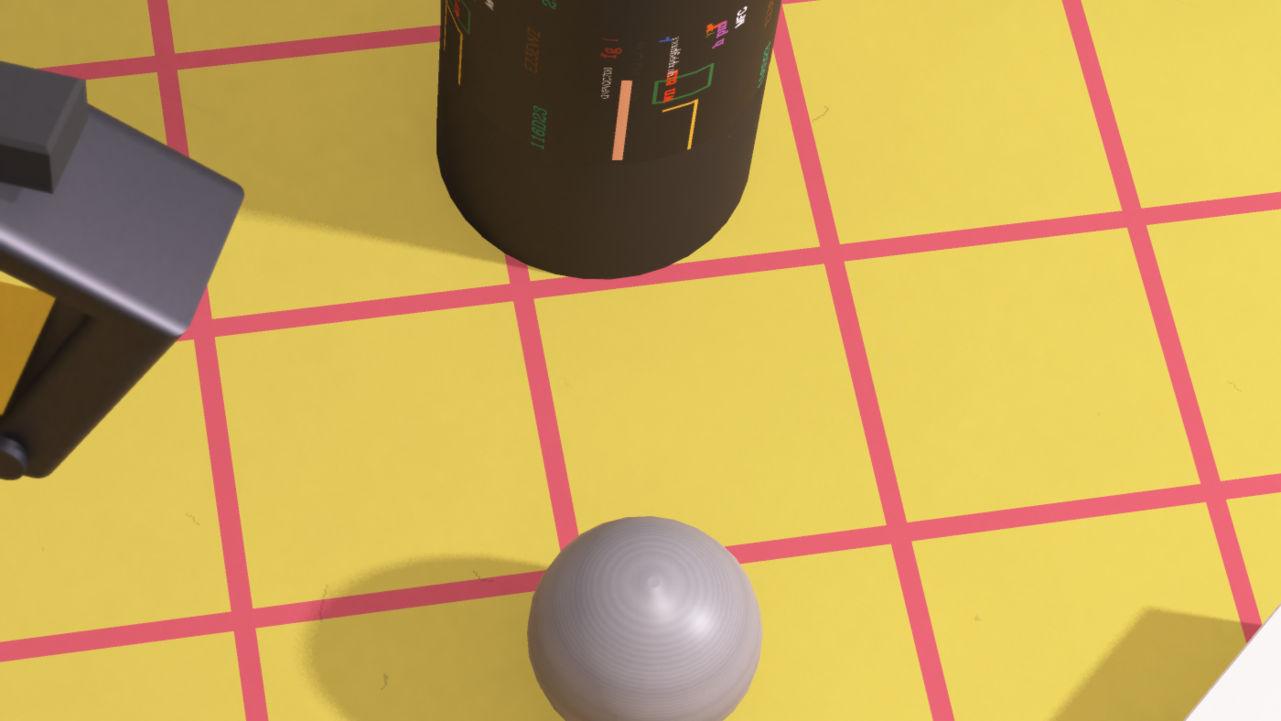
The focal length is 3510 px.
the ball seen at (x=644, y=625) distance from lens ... 57.5 centimetres
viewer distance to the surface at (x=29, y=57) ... 66.6 centimetres
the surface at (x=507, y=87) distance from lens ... 60.6 centimetres
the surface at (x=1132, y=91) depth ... 68.1 centimetres
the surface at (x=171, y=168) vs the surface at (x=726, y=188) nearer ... the surface at (x=171, y=168)
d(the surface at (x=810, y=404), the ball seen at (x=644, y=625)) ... 8.1 centimetres
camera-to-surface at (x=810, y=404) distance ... 64.2 centimetres
